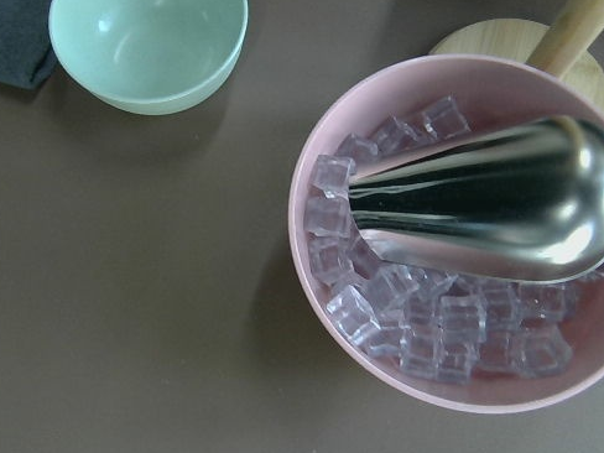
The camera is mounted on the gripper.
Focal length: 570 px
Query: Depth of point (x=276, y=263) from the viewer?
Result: approximately 0.398 metres
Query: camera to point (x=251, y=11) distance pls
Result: approximately 0.455 metres
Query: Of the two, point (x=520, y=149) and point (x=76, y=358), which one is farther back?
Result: point (x=76, y=358)
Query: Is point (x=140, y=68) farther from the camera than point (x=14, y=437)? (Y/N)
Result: Y
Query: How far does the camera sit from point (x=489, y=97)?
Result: approximately 0.355 metres
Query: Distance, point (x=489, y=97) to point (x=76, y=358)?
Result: approximately 0.313 metres
